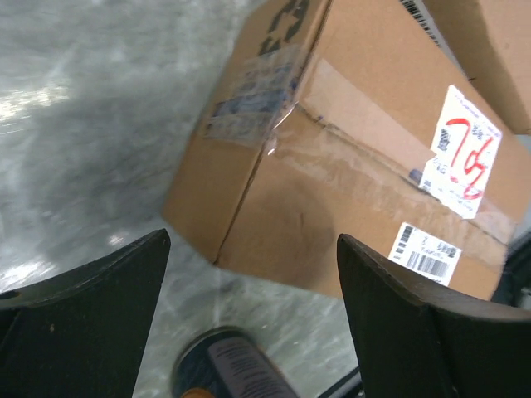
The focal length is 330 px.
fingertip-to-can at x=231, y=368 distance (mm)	109
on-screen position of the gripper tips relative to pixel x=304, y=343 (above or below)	above
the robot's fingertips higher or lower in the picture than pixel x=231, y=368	higher
